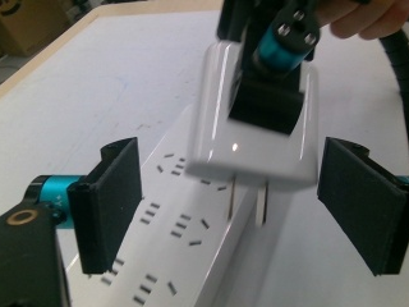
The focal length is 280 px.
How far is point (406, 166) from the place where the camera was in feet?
0.681

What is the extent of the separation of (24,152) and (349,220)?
1.100 feet

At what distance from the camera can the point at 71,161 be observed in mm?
286

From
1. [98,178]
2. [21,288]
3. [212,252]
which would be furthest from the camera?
[212,252]

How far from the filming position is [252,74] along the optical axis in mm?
94

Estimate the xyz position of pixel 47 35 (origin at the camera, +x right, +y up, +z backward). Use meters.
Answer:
(-1.361, 1.028, -2.402)

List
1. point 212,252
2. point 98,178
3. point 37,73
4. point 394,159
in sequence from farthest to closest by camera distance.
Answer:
point 37,73 → point 394,159 → point 212,252 → point 98,178

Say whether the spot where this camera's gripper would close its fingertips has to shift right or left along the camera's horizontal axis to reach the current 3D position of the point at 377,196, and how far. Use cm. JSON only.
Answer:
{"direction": "right", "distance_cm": 3.9}

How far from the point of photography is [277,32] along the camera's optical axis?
0.083m

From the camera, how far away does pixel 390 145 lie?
22.2 cm

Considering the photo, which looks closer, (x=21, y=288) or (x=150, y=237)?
(x=21, y=288)

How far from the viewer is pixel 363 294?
6.33 inches

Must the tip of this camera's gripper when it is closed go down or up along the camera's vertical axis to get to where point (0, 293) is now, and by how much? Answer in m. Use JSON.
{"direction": "down", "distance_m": 0.016}

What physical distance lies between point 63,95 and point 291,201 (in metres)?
0.331

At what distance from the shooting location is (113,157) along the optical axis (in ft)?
0.296

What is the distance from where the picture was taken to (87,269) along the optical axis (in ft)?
0.257

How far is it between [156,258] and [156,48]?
327 millimetres

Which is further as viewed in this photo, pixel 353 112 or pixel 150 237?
pixel 353 112

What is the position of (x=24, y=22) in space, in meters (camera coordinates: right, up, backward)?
(-1.442, 1.052, -2.217)

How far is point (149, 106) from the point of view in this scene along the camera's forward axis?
1.054 feet

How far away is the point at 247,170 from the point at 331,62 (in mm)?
271

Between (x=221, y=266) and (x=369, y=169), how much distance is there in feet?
0.380

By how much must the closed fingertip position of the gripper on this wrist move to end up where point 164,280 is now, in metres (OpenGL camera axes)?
(-0.033, -0.066, -0.046)

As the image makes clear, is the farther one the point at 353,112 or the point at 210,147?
the point at 353,112

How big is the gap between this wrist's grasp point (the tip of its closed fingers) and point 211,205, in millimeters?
77

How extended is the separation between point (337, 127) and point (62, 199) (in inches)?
9.13

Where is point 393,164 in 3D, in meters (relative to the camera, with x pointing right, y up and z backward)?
(0.145, -0.008, -0.211)
